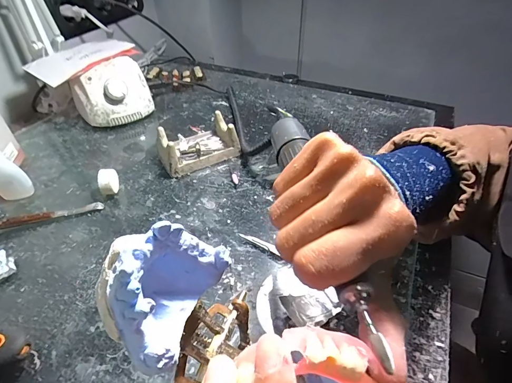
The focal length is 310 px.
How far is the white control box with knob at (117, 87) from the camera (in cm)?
48.4
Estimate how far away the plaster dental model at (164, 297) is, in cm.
15.5
